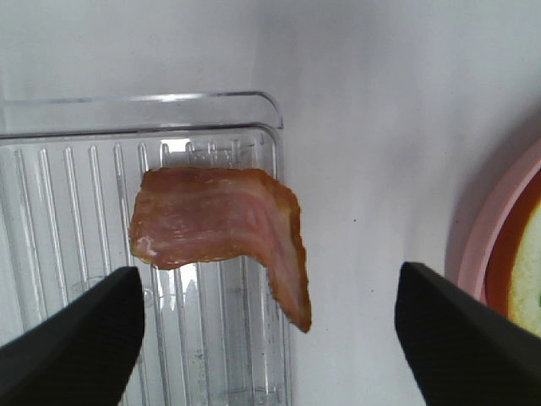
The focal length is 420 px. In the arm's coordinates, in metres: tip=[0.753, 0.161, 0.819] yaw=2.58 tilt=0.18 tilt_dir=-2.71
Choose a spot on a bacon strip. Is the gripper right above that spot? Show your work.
Bacon strip: at (196, 215)
Going straight down, the gripper lands at: (251, 223)
Error right in the picture ≈ -0.024 m
Error up in the picture ≈ 0.001 m
Picture right, in the arm's axes = (cos(yaw), sin(yaw)) = (cos(2.58), sin(2.58)) = (-0.846, 0.533)
Picture up, in the arm's axes = (-sin(yaw), cos(yaw)) = (-0.533, -0.846)
Move = error right * picture right + error up * picture up = -0.024 * (-0.846, 0.533) + 0.001 * (-0.533, -0.846) = (0.020, -0.014) m
New position = tip + move = (0.753, 0.161) + (0.020, -0.014) = (0.773, 0.147) m
Distance to move = sqrt(0.020^2 + (-0.014)^2) = 0.024 m
Lined up (within 0.02 m)? 0.024 >= 0.02, so no
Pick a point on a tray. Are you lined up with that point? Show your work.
Tray: at (76, 156)
Going straight down, the gripper lands at: (251, 223)
Error right in the picture ≈ -0.079 m
Error up in the picture ≈ 0.027 m
Picture right, in the arm's axes = (cos(yaw), sin(yaw)) = (cos(2.58), sin(2.58)) = (-0.846, 0.533)
Picture up, in the arm's axes = (-sin(yaw), cos(yaw)) = (-0.533, -0.846)
Move = error right * picture right + error up * picture up = -0.079 * (-0.846, 0.533) + 0.027 * (-0.533, -0.846) = (0.052, -0.065) m
New position = tip + move = (0.753, 0.161) + (0.052, -0.065) = (0.805, 0.096) m
Distance to move = sqrt(0.052^2 + (-0.065)^2) = 0.083 m
Lined up (within 0.02 m)? 0.083 >= 0.02, so no
